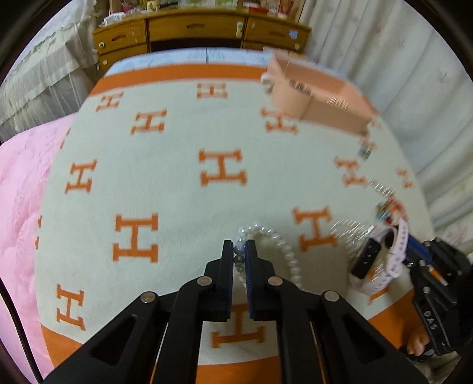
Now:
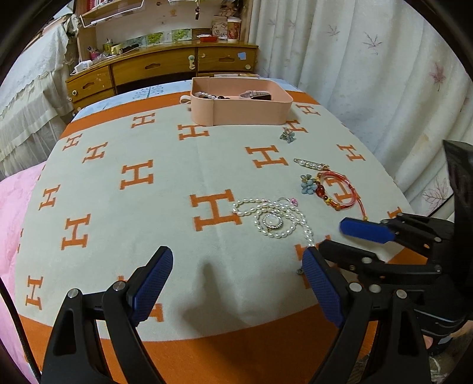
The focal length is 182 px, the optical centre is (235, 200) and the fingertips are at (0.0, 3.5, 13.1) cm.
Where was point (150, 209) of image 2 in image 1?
[250, 221]
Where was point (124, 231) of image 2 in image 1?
[218, 246]
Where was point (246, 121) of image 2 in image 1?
[331, 124]
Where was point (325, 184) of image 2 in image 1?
[392, 213]
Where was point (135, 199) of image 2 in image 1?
[228, 205]
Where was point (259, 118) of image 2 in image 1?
[342, 124]
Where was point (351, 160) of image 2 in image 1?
[405, 187]
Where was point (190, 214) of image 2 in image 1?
[295, 231]
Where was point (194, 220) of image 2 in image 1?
[299, 240]
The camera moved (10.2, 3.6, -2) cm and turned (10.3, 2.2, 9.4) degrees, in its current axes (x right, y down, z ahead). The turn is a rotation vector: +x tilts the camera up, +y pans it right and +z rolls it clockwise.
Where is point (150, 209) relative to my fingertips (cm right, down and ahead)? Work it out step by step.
Same point in image 1: (250, 221)
Lens distortion: too large to triangulate
Depth by eye ≈ 17.8 cm
Right of the camera ≈ -9.1 cm
Down from the camera ≈ 1.0 cm
From the fingertips = (right, down, depth) − fingertips = (-9.1, 1.0, 17.8) − (0.0, 3.5, 13.1) = (-9.1, -2.5, 4.7) cm
Between the fingers? no
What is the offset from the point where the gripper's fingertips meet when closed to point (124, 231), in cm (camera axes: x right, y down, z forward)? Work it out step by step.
Same point in image 1: (218, 246)
Lens distortion: too large to triangulate
Depth by eye ≈ 16.0 cm
Right of the camera ≈ -11.4 cm
Down from the camera ≈ 3.2 cm
From the fingertips = (right, down, depth) − fingertips = (-11.4, 3.2, 16.0) − (0.0, 3.5, 13.1) = (-11.4, -0.3, 2.9) cm
Between the fingers? no
